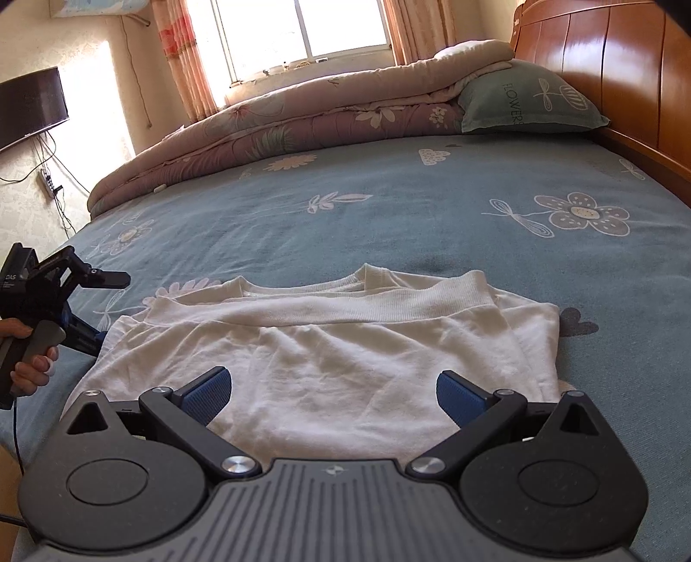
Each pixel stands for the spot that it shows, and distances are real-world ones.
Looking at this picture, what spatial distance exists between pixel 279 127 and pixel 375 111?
0.306m

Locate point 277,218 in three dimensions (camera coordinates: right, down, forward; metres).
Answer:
(-0.095, -0.132, 0.528)

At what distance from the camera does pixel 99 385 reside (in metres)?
0.249

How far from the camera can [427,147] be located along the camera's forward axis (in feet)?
2.298

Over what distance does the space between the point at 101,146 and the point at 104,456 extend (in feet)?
8.326

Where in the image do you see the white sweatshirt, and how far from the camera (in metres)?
[337, 346], 0.239 metres

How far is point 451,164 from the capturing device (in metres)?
0.573

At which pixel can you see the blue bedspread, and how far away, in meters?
(432,208), 0.434 meters

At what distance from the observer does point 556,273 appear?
0.268 m

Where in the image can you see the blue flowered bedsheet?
(389, 216)

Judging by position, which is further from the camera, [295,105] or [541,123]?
[295,105]

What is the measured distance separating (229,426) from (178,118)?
9.887 ft

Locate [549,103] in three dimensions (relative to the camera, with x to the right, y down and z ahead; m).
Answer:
(0.560, -0.500, 0.582)

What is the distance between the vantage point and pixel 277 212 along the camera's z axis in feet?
1.809

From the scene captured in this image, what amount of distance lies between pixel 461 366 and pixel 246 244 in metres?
0.371

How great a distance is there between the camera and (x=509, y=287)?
271mm

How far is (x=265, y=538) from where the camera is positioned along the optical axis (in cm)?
3.8

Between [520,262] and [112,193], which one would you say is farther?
[112,193]

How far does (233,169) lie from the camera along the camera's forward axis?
0.967m
